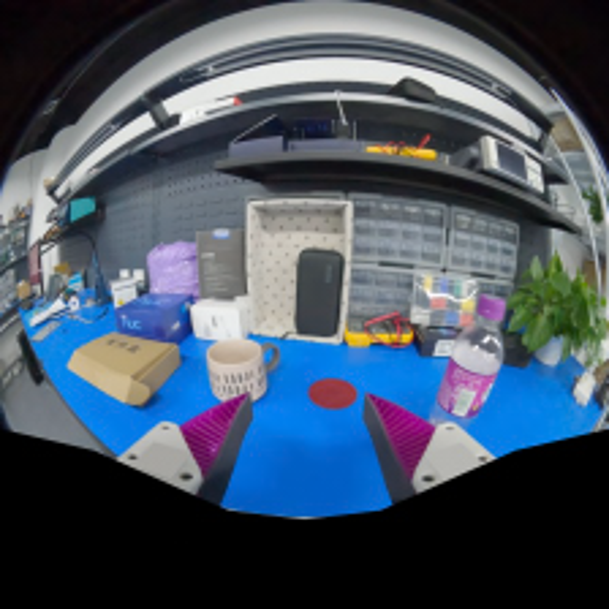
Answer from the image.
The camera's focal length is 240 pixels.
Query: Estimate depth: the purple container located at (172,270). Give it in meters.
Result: 0.633 m
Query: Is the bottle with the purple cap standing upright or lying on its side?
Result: Standing upright
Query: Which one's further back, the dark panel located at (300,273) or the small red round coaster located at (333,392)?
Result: the dark panel
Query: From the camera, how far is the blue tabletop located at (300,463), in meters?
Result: 0.260 m
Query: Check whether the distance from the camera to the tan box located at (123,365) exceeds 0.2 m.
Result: yes
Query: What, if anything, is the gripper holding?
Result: The gripper is not holding anything.
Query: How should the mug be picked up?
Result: Grasp it by its handle or around its body and keep it level in case it contains liquid.
